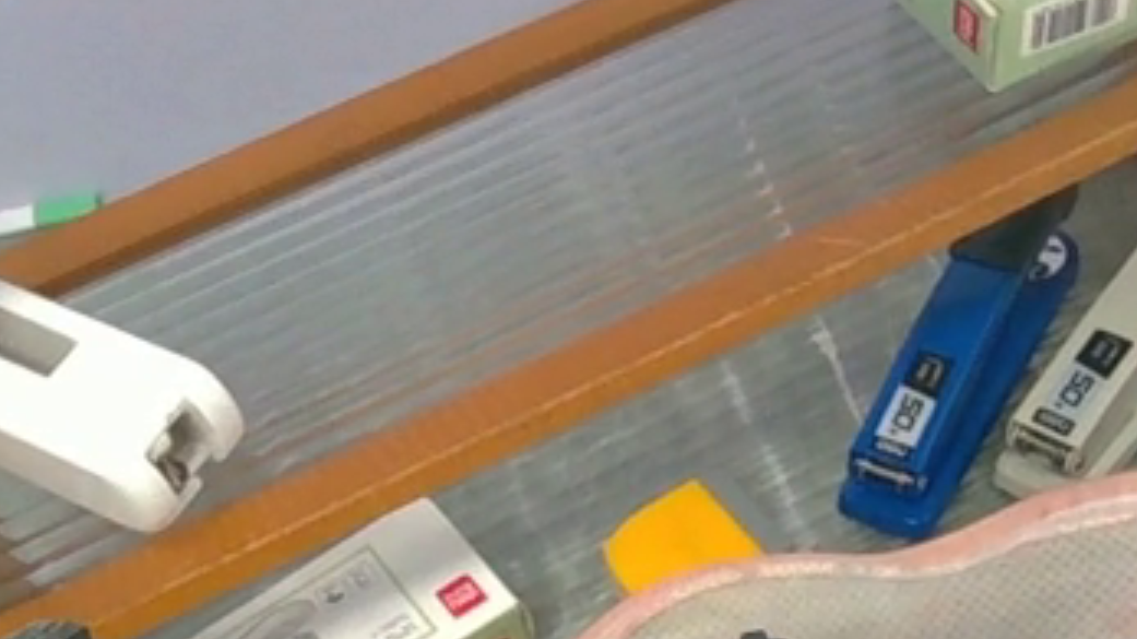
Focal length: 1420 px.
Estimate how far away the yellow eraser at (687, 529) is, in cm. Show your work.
True span ~ 4.1 cm
Edge pixels: (608, 553), (731, 516)
Span in pixels = sqrt((731 - 608)**2 + (553 - 516)**2) = 128 px
Depth = focal length * true span / span in pixels = 1420 * 4.1 / 128 = 45.5 cm
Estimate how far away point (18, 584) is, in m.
0.334
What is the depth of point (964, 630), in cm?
42.3
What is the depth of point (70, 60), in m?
0.624
